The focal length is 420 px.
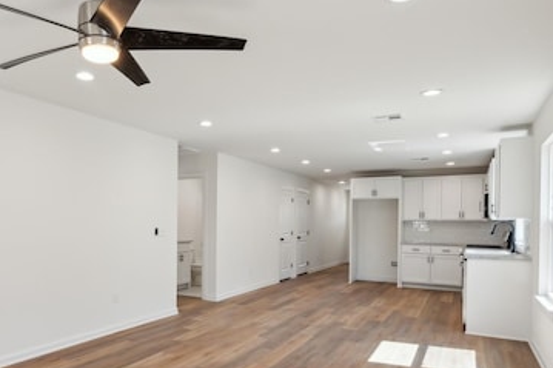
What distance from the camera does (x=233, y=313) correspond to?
235 inches

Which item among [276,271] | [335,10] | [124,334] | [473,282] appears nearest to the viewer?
[335,10]

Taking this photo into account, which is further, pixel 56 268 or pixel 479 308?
pixel 479 308

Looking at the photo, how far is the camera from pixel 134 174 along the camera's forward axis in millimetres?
5193

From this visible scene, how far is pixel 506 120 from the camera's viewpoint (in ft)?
17.5

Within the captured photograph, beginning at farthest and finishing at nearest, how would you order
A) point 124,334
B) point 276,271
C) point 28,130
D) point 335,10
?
point 276,271 → point 124,334 → point 28,130 → point 335,10

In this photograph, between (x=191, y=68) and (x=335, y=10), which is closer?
(x=335, y=10)

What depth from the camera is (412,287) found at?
9.27 metres

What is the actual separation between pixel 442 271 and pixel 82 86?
7927mm

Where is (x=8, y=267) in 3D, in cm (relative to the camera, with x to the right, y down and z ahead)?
(-250, 77, 350)

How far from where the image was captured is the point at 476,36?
2.96m

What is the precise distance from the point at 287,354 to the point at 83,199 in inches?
108

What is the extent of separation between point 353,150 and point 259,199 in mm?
2167

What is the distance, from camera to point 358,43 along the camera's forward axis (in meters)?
2.97

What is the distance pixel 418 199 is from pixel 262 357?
6332 millimetres

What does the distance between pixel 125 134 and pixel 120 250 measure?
56.6 inches

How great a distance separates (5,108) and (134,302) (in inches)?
108

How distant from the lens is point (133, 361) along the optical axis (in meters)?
3.73

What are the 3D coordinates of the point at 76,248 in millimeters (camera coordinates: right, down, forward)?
(-2195, 704, 4248)

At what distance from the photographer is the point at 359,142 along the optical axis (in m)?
6.45

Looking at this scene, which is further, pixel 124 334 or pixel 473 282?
pixel 473 282

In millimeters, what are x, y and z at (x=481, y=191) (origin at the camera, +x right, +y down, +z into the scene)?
(3913, 215, 9093)

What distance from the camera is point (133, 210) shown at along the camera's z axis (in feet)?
16.8
